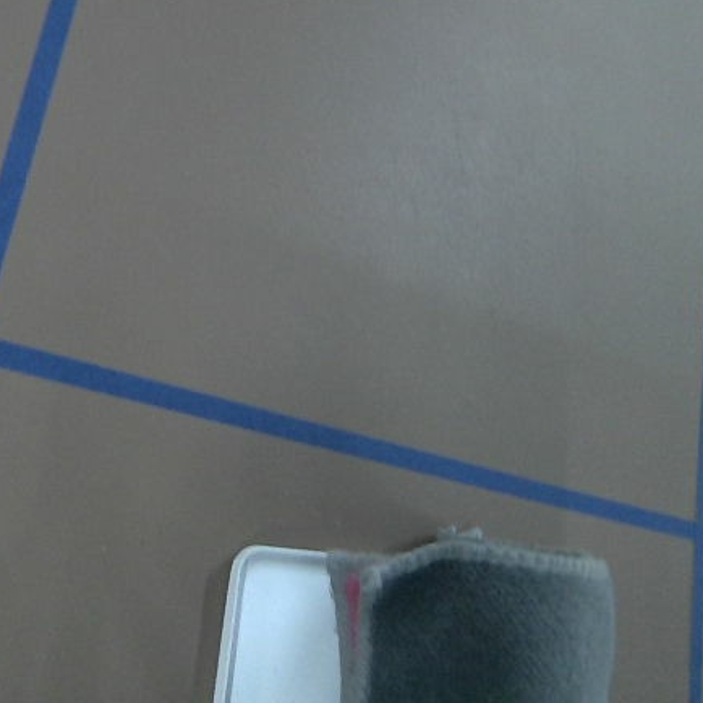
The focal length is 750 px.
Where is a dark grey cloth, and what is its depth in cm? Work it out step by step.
Location: (460, 621)
Endpoints: (337, 618), (613, 618)
Apparent span = 613 - 337 = 276 px
Physical span ≈ 7.8 cm
Depth = focal length * physical span / apparent span = 750 * 7.8 / 276 = 21.2 cm
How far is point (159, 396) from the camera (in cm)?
30.6
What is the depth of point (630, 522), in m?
0.404
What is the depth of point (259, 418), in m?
0.323
